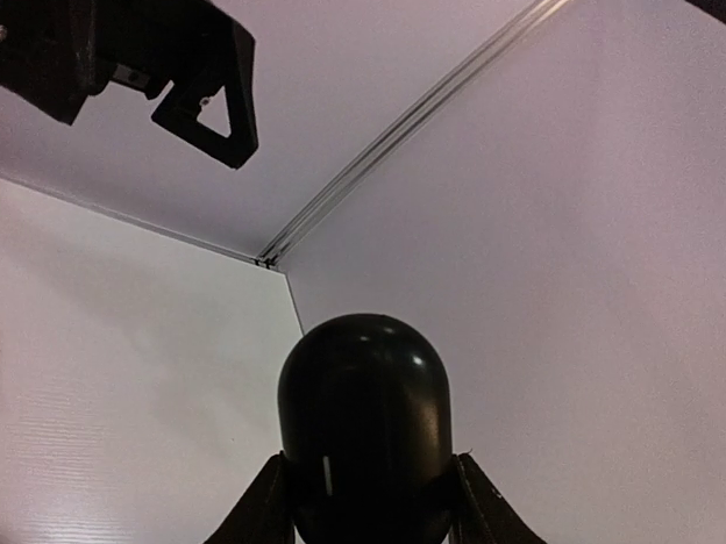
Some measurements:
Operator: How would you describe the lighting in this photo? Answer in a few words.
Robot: Dim, with a slight pinkish tint
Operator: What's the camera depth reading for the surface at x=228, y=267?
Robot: Estimated at 70.9 centimetres.
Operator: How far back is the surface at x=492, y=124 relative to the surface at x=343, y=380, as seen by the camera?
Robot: By about 51.9 centimetres.
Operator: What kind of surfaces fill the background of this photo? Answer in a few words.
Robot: Plain, pale flat panels
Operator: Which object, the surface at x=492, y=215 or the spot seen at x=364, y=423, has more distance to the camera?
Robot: The surface at x=492, y=215 is more distant.
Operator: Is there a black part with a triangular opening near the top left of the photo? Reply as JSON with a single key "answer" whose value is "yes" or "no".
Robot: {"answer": "yes"}
